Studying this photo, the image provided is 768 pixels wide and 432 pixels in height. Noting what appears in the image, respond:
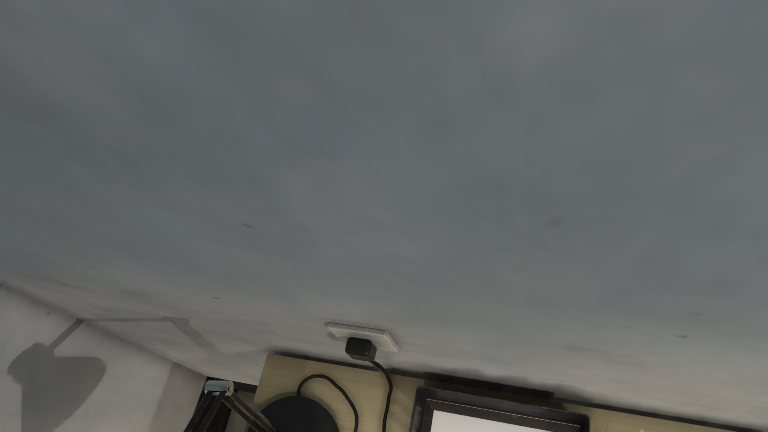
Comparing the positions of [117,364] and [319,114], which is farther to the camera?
[117,364]

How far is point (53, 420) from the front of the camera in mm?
1120

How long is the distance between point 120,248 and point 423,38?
0.524 m

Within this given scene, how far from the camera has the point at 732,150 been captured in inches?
10.78

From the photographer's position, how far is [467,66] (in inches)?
10.22

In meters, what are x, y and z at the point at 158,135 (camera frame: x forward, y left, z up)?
(0.381, 0.157, 0.056)

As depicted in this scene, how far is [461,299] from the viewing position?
55.5 cm

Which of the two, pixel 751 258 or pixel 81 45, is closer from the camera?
pixel 81 45

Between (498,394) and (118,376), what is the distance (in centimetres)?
90.4

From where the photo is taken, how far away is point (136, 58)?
0.307m

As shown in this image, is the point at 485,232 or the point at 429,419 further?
the point at 429,419

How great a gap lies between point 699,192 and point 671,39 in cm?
12.3

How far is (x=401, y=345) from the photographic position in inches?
30.82

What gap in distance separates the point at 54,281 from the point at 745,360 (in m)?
0.949

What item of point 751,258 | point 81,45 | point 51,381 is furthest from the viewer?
point 51,381

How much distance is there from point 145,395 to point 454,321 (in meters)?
1.064

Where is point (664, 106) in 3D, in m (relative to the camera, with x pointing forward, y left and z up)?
(0.256, -0.131, 0.051)

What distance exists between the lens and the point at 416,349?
0.786 m

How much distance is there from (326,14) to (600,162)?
0.168 meters

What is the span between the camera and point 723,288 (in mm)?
412

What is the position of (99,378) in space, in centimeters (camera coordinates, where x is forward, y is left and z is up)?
(122.8, 63.7, -36.4)

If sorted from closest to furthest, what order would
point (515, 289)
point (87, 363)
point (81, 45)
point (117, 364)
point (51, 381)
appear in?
point (81, 45) → point (515, 289) → point (51, 381) → point (87, 363) → point (117, 364)

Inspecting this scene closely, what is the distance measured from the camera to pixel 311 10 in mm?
248
